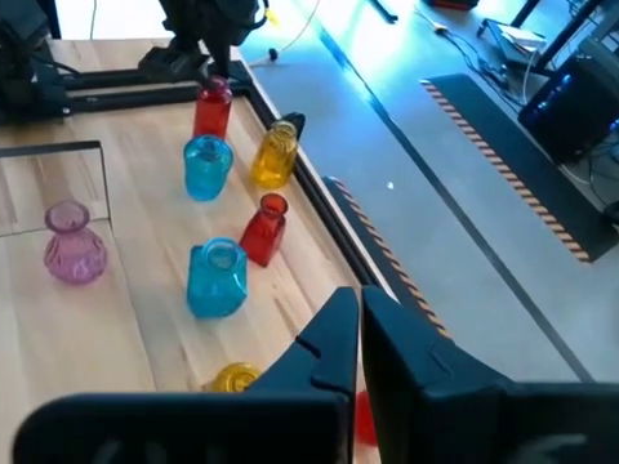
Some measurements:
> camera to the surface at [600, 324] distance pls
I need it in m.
The distance from the camera to the surface at [600, 324] is 2.0 meters.
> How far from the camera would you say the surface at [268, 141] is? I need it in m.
From where the picture was taken, the surface at [268, 141] is about 0.6 meters away.
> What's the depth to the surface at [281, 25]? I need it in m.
The surface at [281, 25] has a depth from the camera of 2.6 meters.
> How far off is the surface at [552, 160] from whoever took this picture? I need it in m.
In this image, the depth of the surface at [552, 160] is roughly 2.6 meters.
